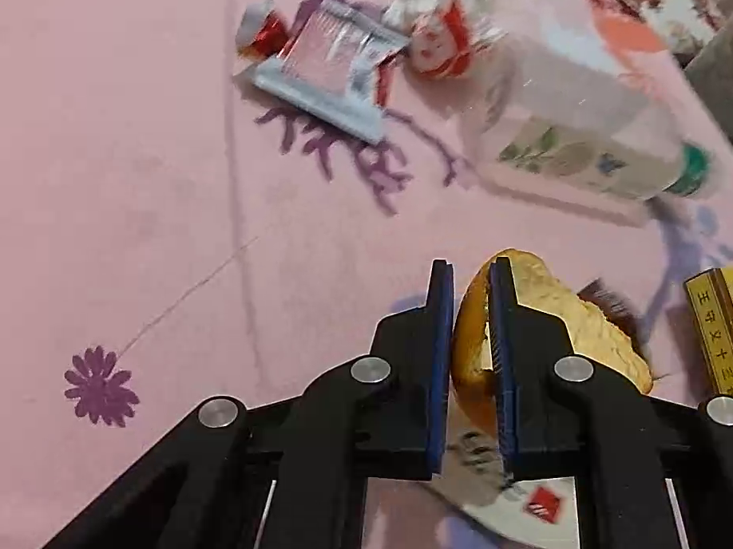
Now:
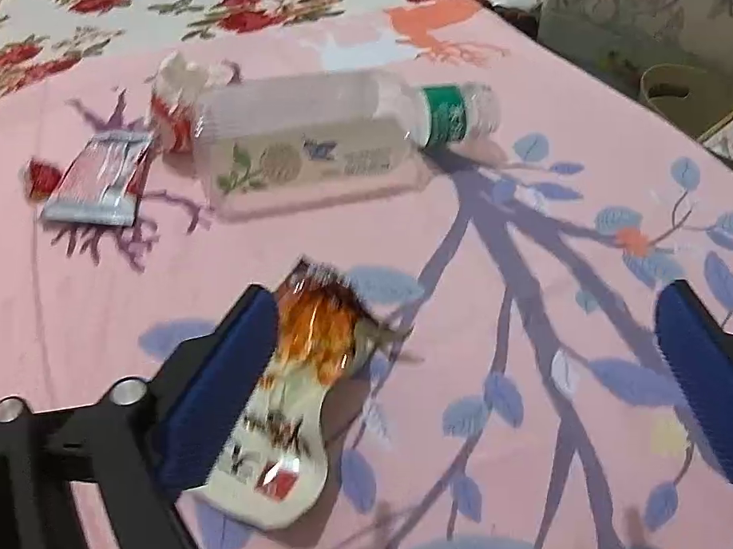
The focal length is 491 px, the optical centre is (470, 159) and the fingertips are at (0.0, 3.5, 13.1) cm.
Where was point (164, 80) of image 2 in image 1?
[474, 1]
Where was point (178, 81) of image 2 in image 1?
[488, 12]
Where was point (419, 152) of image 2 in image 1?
[655, 194]
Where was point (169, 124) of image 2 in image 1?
[457, 51]
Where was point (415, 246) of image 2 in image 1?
[641, 285]
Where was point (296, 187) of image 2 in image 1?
[561, 183]
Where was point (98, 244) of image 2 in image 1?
[329, 153]
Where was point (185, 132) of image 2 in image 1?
[455, 65]
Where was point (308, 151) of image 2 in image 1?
[601, 161]
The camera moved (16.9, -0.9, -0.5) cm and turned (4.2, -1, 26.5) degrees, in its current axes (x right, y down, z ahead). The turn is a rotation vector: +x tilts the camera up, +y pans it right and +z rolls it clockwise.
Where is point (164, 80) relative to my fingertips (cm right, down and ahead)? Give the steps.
Same point in image 1: (474, 1)
Lens distortion: too large to triangulate
Depth by eye ≈ 26.9 cm
Right of the camera ≈ -19.7 cm
Down from the camera ≈ -5.1 cm
Offset = (right, down, depth) − fingertips = (-19.7, -5.1, 26.9) − (0.0, 3.5, 13.1) = (-19.7, -8.6, 13.8) cm
Between the fingers? no
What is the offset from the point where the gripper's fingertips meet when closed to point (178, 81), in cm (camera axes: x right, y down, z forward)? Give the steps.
Same point in image 1: (488, 12)
Lens distortion: too large to triangulate
Depth by eye ≈ 27.7 cm
Right of the camera ≈ -19.1 cm
Down from the camera ≈ -5.1 cm
Offset = (right, down, depth) − fingertips = (-19.1, -5.1, 27.7) − (0.0, 3.5, 13.1) = (-19.1, -8.6, 14.6) cm
Between the fingers? no
